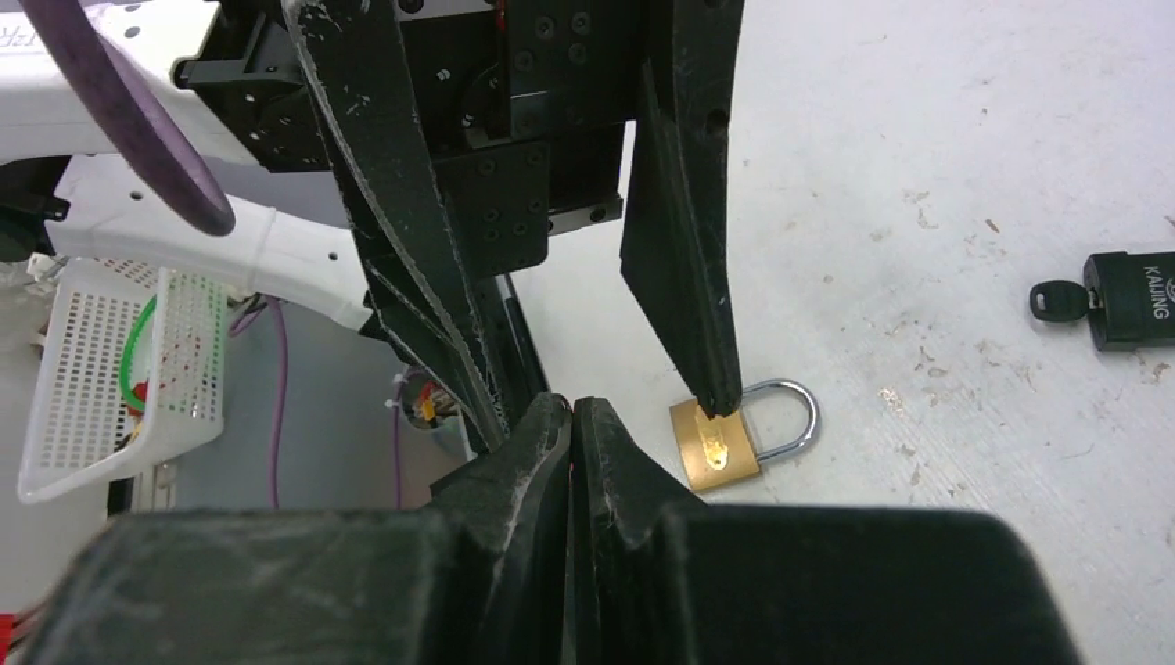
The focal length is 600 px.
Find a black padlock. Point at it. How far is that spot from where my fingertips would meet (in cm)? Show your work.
Where the fingertips would meet: pixel (570, 405), depth ≈ 14.9 cm
Black padlock: pixel (1124, 298), depth ≈ 33.2 cm
Ahead = object depth − fingertip depth = 33.2 − 14.9 = 18.3 cm
Right of the fingertips ≈ 30.6 cm
Down from the fingertips ≈ -3.7 cm
Straight-line distance = √(ahead² + right² + down²) = √(18.3² + 30.6² + (-3.7)²) = 35.8 cm
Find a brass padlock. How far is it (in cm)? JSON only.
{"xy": [719, 456], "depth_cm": 42.1}
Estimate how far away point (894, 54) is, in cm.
49.4
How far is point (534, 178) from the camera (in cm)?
18.3
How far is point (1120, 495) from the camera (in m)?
0.323
